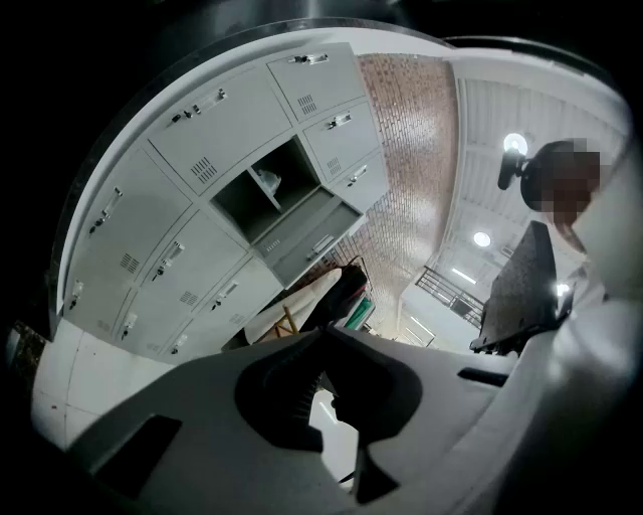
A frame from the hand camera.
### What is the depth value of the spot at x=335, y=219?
~0.61 m.

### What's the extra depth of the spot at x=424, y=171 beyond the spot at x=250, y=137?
~1.49 m.

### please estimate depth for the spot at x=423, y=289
~4.20 m.

